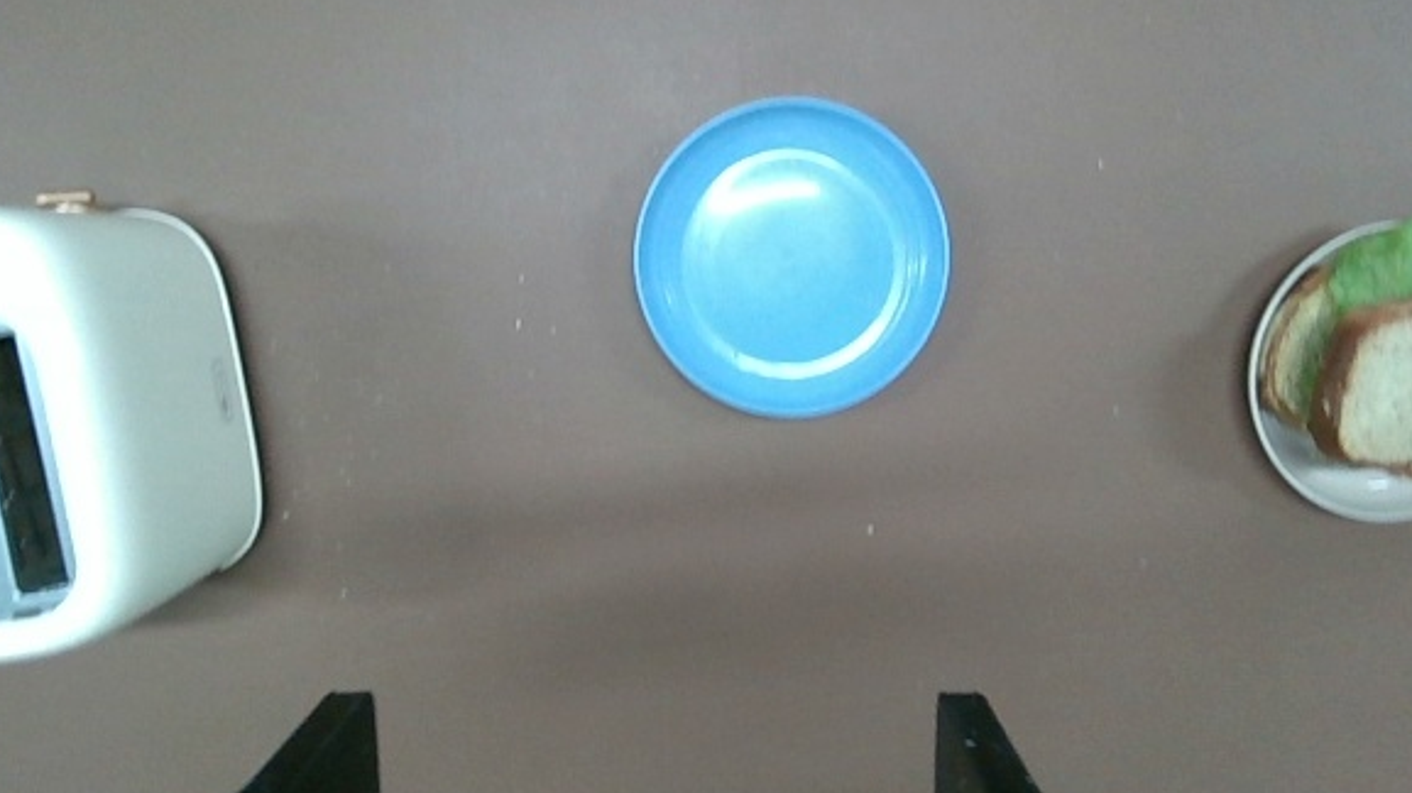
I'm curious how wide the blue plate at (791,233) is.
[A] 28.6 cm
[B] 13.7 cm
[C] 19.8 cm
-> C
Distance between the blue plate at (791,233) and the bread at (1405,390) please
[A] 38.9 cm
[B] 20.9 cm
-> A
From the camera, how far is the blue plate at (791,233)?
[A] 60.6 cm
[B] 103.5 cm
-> A
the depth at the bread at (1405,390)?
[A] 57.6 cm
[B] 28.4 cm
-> A
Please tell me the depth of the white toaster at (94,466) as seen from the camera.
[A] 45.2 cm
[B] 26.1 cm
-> A
